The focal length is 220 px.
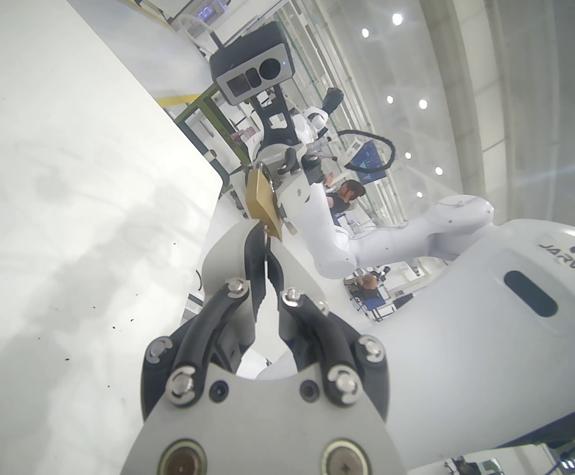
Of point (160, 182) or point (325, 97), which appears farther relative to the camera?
point (325, 97)

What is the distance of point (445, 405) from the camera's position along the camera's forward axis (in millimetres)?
245

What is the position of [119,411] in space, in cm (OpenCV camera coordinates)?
(-14.0, 15.7, 18.3)

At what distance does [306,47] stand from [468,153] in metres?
3.752

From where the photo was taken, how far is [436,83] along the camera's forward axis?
131.10 inches

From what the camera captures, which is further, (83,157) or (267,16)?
(267,16)

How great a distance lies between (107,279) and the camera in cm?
23.6

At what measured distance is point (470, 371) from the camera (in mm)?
243

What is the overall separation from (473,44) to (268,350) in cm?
449.2

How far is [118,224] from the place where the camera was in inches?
11.15

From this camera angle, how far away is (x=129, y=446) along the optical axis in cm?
17.3

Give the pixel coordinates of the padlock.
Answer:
(260,202)

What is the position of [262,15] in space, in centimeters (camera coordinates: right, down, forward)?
(-18.8, -434.8, 390.1)

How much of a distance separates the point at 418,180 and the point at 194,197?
18.166ft

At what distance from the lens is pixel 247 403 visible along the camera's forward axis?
5.6 cm

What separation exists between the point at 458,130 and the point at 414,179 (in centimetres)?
130.6

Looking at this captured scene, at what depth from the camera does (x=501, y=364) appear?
22.4cm

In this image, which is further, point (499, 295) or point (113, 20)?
point (113, 20)

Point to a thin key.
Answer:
(266, 237)
